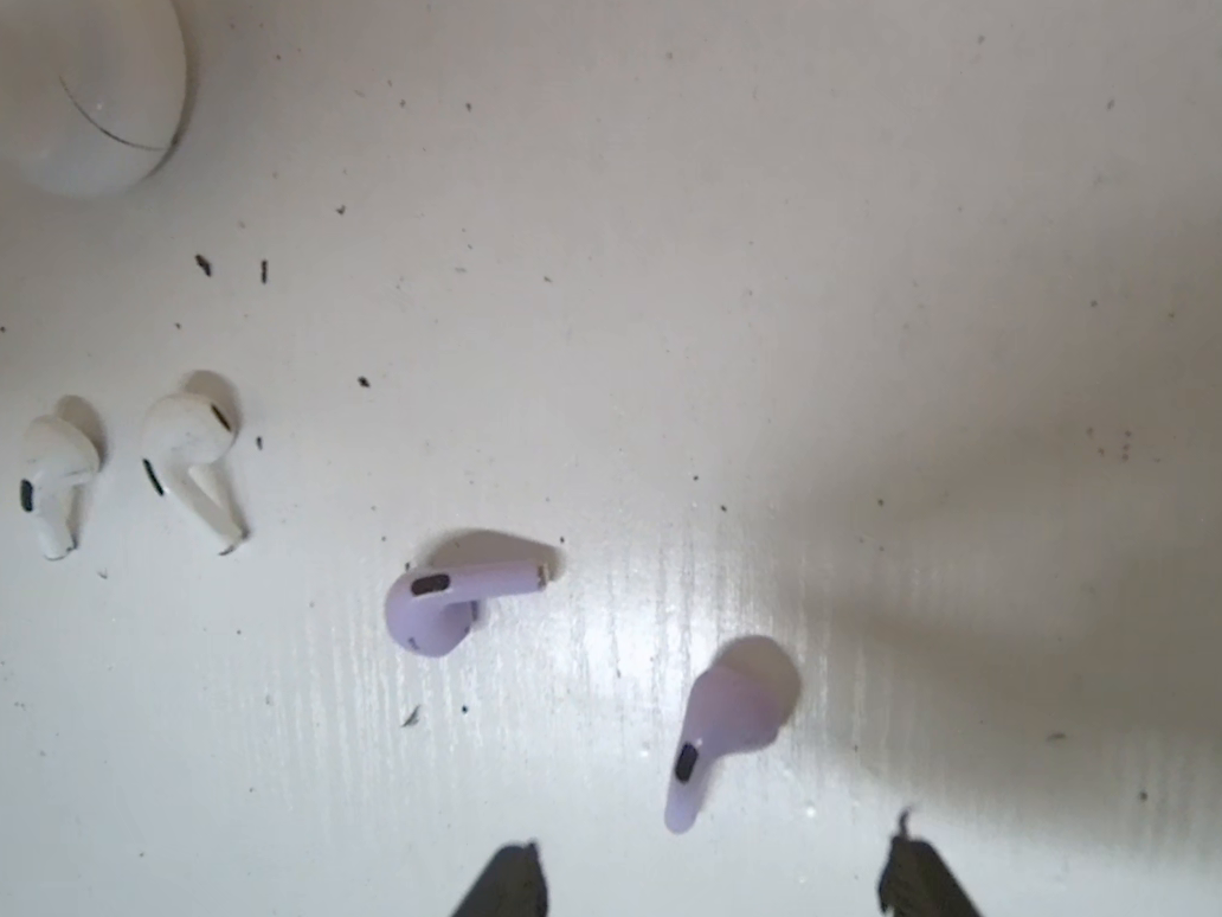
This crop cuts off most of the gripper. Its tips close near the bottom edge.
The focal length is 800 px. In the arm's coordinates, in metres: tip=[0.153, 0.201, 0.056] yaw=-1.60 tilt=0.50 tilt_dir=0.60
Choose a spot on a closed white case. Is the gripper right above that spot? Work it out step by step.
Closed white case: at (88, 59)
Spot straight below the gripper: (785, 724)
Error right in the image ≈ -0.128 m
Error up in the image ≈ 0.112 m
Image right, in the arm's axes = (cos(yaw), sin(yaw)) = (cos(-1.60), sin(-1.60)) = (-0.029, -1.000)
Image up, in the arm's axes = (-sin(yaw), cos(yaw)) = (1.000, -0.029)
Move = error right × image right + error up × image up = -0.128 × (-0.029, -1.000) + 0.112 × (1.000, -0.029) = (0.116, 0.125) m
New position = tip + move = (0.153, 0.201) + (0.116, 0.125) = (0.269, 0.326) m
Distance to move = √(0.116² + 0.125²) = 0.171 m
Lined up (within 0.02 m)? 0.171 ≥ 0.02, so no
